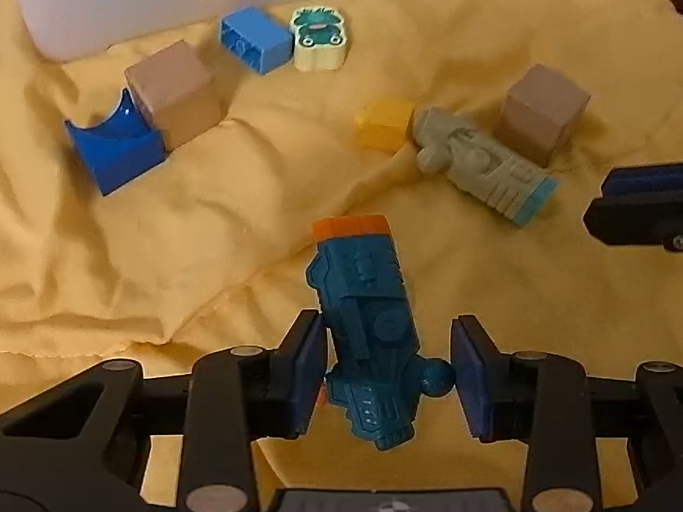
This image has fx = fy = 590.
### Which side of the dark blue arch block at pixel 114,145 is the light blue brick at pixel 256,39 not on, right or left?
Left

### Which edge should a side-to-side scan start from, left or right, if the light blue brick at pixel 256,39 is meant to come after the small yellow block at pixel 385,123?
Right

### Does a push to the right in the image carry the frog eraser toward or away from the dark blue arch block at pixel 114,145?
Away from

